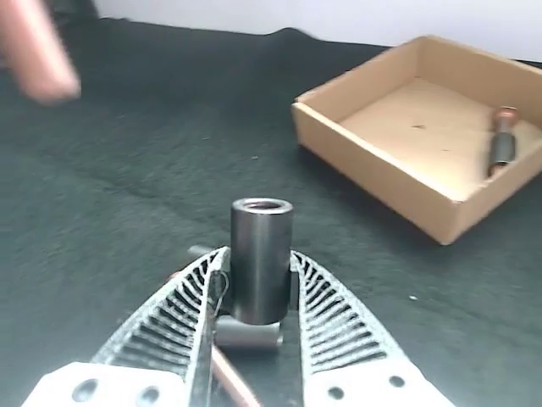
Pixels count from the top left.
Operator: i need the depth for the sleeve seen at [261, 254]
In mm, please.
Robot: About 118mm from the camera.
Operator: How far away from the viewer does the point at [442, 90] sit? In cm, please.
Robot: It's about 36.5cm away.
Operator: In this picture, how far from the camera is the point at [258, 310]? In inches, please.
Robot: The camera is 4.8in from the point at [258, 310].
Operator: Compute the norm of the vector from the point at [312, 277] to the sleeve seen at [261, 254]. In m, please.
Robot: They're about 0.018m apart.
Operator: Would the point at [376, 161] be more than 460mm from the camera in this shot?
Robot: No
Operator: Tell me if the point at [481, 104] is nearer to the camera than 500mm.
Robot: Yes
